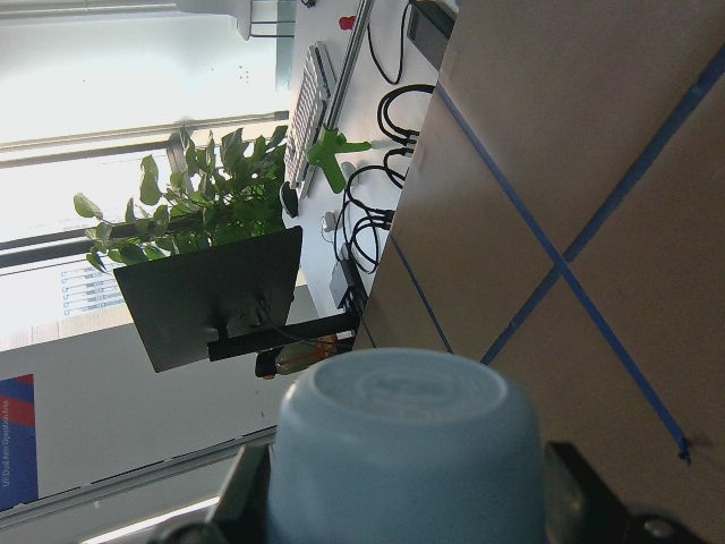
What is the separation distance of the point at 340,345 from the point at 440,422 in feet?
3.42

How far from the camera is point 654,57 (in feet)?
1.04

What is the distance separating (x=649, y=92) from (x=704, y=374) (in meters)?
0.18

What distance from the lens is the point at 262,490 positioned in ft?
0.45

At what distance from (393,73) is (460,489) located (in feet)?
2.44

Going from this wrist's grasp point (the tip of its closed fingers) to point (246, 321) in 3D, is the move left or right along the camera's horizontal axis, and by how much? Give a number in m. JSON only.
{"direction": "left", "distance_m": 0.265}

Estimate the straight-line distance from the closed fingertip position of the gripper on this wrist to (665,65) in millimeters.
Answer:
288

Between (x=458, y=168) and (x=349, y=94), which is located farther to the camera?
(x=349, y=94)

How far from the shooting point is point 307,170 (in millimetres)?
1258

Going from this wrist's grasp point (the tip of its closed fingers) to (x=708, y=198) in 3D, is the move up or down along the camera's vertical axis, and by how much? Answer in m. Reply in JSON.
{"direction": "up", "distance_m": 0.100}

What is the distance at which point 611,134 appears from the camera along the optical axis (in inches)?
14.07

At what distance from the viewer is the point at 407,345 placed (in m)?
0.77

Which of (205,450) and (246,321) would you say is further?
(205,450)

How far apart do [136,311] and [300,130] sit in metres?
0.54

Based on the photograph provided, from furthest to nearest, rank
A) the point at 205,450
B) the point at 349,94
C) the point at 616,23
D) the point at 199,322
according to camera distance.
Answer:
the point at 205,450, the point at 199,322, the point at 349,94, the point at 616,23

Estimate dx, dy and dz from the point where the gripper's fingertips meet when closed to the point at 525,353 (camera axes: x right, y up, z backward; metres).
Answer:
(0.141, -0.019, -0.342)

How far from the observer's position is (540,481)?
13.0cm

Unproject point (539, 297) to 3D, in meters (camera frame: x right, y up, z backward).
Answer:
(0.154, -0.022, -0.465)

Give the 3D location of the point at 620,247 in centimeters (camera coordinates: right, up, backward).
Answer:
(17.9, 1.7, -37.0)

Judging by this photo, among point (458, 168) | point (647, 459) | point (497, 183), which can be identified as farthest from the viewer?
point (458, 168)

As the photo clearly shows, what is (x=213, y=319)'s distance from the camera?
41.88 inches

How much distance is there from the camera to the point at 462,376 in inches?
5.89

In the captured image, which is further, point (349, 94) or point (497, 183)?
point (349, 94)

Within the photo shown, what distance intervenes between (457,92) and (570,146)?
160 millimetres

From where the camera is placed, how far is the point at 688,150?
30.8 centimetres

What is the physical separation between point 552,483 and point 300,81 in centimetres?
116.0

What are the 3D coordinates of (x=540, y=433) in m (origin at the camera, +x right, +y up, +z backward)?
(0.169, -0.155, -0.506)
